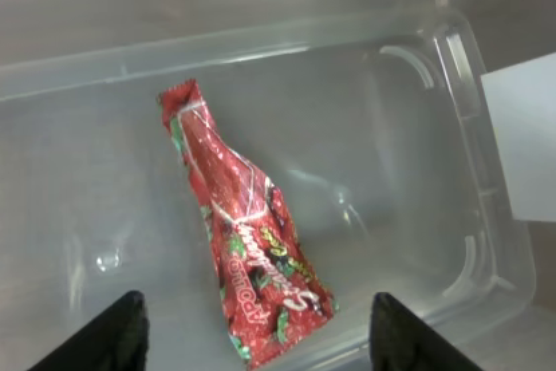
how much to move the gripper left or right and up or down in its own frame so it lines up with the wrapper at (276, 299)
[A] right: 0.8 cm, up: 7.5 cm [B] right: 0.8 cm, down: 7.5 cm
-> B
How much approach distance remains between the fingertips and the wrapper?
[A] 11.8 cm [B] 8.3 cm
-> B
